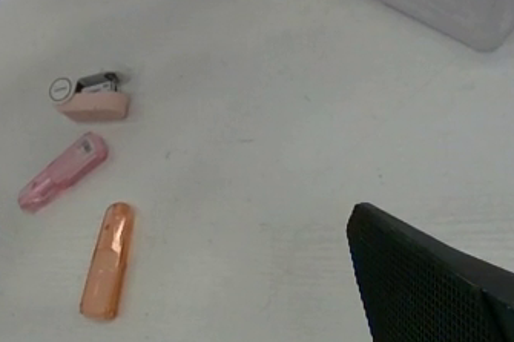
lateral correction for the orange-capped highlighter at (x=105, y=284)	4.9 centimeters to the left.
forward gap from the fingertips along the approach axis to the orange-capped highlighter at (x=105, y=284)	11.0 centimeters.
